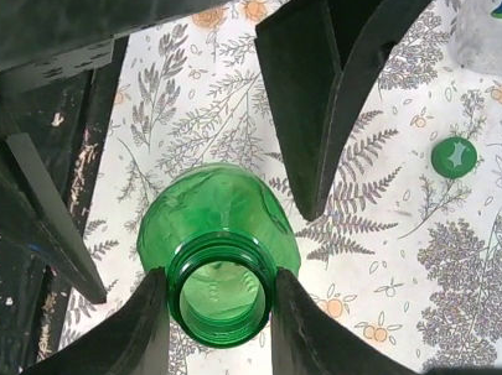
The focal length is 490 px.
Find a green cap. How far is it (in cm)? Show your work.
Location: (454, 156)
Opposite edges: (438, 173), (469, 142)
Span in the image = sqrt((469 - 438)^2 + (173 - 142)^2) = 44 px
Physical span ≈ 3.0 cm
Depth = focal length * physical span / span in the image = 490 * 3.0 / 44 = 33.4 cm
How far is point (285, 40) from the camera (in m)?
0.16
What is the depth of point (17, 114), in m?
0.40
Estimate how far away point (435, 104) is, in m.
0.37
